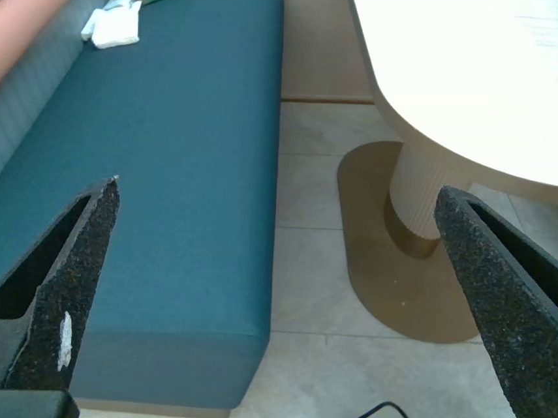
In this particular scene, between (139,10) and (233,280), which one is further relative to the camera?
(139,10)

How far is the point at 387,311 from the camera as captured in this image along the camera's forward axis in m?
1.069

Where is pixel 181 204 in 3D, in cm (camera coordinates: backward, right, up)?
(-66.7, -15.7, 0.7)

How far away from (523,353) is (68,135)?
32.67 inches

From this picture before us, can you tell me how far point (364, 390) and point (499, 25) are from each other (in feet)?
2.458

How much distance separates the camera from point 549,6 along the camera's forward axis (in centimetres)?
56.4

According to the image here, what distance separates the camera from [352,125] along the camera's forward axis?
5.024 ft

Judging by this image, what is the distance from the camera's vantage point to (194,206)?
664mm

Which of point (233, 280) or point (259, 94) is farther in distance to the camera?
point (259, 94)

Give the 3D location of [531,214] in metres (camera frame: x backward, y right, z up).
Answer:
(-1.330, 0.743, -0.017)

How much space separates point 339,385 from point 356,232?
0.429 m

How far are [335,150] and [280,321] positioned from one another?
2.123 feet

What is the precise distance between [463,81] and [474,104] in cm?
4.0

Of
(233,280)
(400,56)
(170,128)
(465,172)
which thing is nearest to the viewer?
(465,172)

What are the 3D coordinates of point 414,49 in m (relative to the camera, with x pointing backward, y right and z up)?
(-0.479, 0.147, 0.174)

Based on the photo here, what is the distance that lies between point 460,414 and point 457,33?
2.575 ft

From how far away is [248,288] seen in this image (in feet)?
1.895

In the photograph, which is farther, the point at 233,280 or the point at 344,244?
the point at 344,244

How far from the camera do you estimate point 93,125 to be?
0.794 m

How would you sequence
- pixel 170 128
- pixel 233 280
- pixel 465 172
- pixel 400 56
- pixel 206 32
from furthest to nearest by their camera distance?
pixel 206 32 > pixel 170 128 > pixel 233 280 > pixel 400 56 > pixel 465 172

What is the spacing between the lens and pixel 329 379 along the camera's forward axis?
0.958 metres

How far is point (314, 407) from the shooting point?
91.9cm

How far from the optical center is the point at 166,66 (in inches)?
36.95
